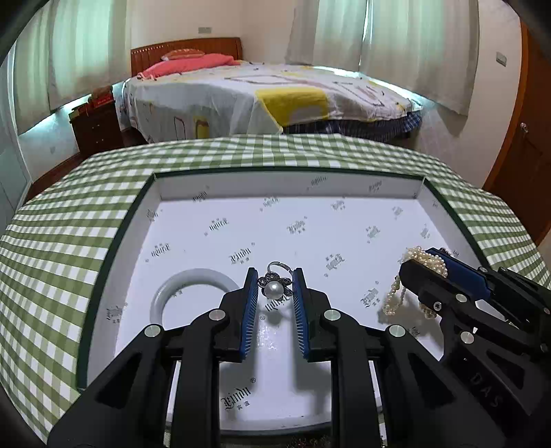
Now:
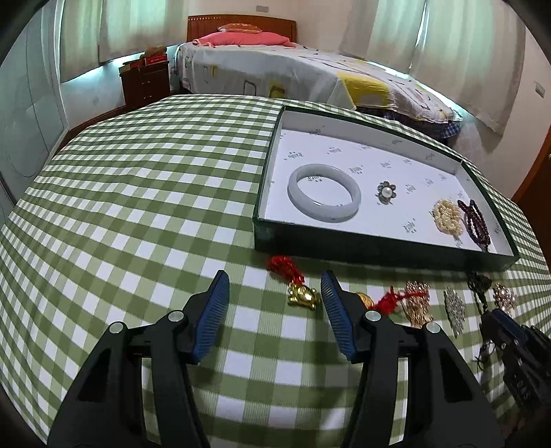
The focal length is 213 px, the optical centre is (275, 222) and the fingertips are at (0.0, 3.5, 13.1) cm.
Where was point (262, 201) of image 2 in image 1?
[93, 356]
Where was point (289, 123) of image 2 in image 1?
[165, 193]
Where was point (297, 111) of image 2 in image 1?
[172, 176]
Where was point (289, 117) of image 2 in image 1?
[160, 189]
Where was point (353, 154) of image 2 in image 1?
[248, 221]
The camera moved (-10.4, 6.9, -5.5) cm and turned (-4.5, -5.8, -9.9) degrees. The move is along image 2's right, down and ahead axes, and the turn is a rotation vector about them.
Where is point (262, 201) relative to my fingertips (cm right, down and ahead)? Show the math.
In image 1: (93, 356)
Lens distortion: too large to triangulate
Depth ≈ 14.5 cm
Right of the camera = (x - centre x) × depth / focal length = (262 - 275) × 14.5 / 213 = -0.9 cm
Down from the camera = (y - centre y) × depth / focal length = (201 - 222) × 14.5 / 213 = -1.4 cm
From the fingertips = (right, down, depth) - fingertips = (-0.9, -1.4, 14.5) - (0.0, 3.5, 13.1) = (-0.9, -4.9, 1.4) cm
Would the fingertips close on that exact spot? no
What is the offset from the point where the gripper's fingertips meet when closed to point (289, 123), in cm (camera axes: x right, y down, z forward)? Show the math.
In image 1: (165, 193)
Lens distortion: too large to triangulate
Depth ≈ 26.4 cm
Right of the camera ≈ 1.8 cm
Down from the camera ≈ -13.4 cm
From the fingertips = (right, down, depth) - fingertips = (1.8, -13.4, 26.4) - (0.0, 3.5, 13.1) = (1.8, -16.9, 13.3) cm
Would the fingertips close on that exact spot? no
